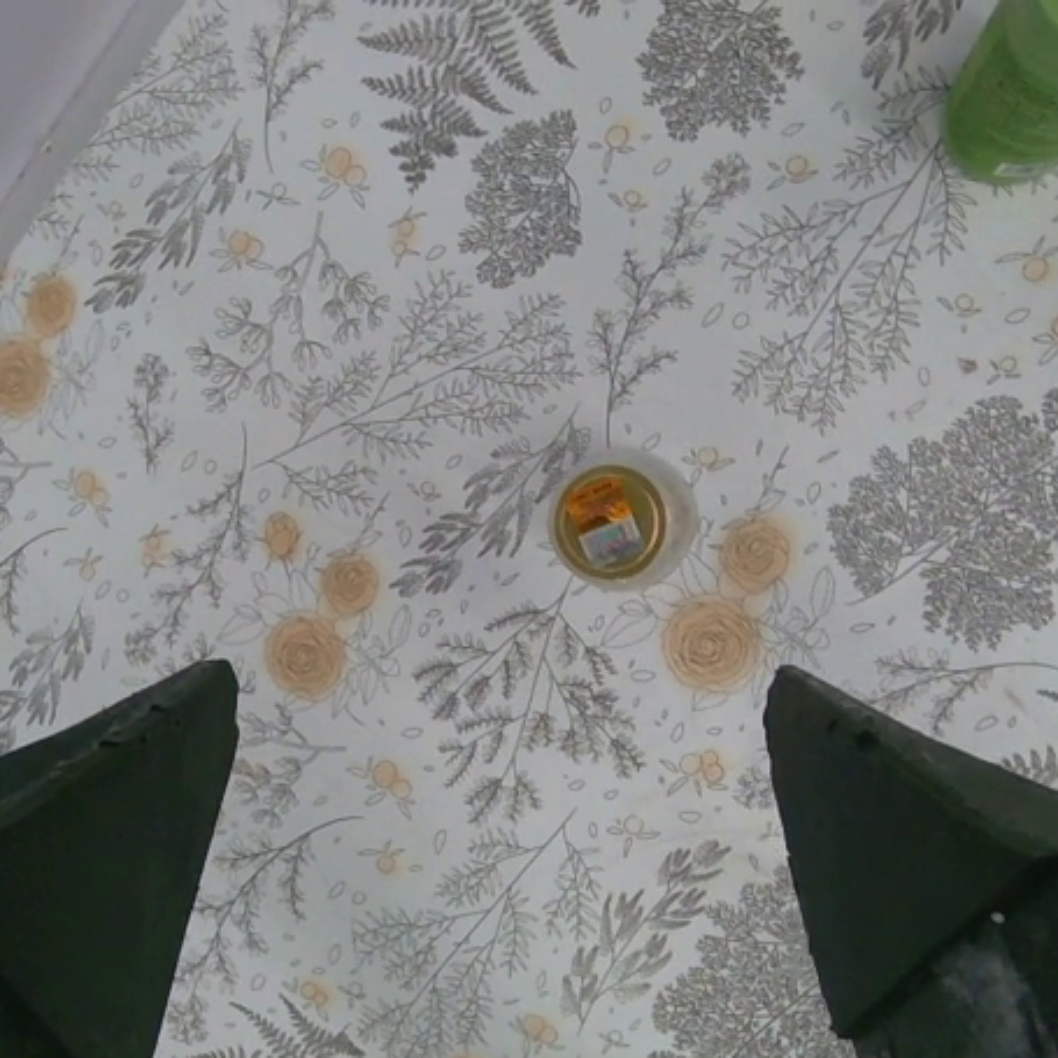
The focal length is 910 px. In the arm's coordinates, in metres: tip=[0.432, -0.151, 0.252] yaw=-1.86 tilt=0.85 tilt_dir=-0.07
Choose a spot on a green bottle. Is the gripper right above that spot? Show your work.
Green bottle: pixel (1052, 68)
Where the gripper would land: (634, 590)
Gap right in the image ≈ 0.124 m
Gap up in the image ≈ 0.157 m
Image right, in the arm's axes = (cos(yaw), sin(yaw)) = (cos(-1.86), sin(-1.86)) = (-0.285, -0.958)
Image up, in the arm's axes = (-sin(yaw), cos(yaw)) = (0.958, -0.285)
Move = gap right × image right + gap up × image up = 0.124 × (-0.285, -0.958) + 0.157 × (0.958, -0.285) = (0.115, -0.164) m
Goal = tip + move = (0.432, -0.151) + (0.115, -0.164) = (0.547, -0.315) m
Distance to move = √(0.115² + (-0.164)²) = 0.200 m
Lined up (within 0.02 m)? 0.200 ≥ 0.02, so no
